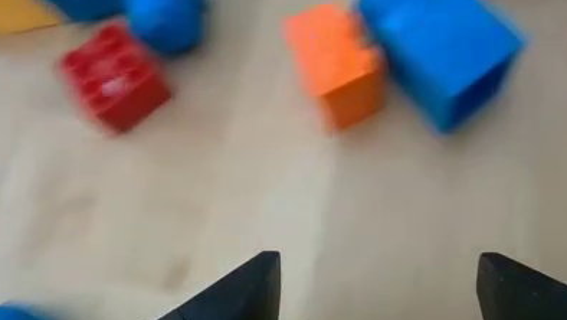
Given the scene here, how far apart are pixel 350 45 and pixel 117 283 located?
0.12 metres

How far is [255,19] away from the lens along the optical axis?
0.681 feet

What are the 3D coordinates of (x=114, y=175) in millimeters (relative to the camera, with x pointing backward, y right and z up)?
(-199, -68, -7)

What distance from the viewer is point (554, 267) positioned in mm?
146

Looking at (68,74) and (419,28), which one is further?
(68,74)

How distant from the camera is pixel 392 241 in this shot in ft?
0.53

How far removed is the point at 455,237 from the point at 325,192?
5.0 cm

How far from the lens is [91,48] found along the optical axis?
0.20 m

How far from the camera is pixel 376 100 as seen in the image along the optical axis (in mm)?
171

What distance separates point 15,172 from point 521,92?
0.21 m

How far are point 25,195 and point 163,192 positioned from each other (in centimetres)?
6.2

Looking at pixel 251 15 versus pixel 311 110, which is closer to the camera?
pixel 311 110

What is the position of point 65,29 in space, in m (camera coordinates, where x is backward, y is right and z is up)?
(-0.230, -0.098, 0.059)

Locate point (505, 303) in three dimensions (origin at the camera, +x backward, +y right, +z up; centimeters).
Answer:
(-8.5, 4.4, -2.8)

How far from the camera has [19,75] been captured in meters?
0.23

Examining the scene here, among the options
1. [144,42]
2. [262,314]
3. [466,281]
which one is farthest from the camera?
[144,42]

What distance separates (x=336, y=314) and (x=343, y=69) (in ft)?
0.28

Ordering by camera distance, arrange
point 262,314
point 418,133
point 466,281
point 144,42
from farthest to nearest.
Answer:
point 144,42, point 418,133, point 466,281, point 262,314

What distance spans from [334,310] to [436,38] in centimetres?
9.9

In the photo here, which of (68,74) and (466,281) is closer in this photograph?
(466,281)

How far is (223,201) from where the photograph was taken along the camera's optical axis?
0.18 m

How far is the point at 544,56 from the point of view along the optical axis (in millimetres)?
172

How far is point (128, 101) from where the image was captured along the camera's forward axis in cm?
19.2
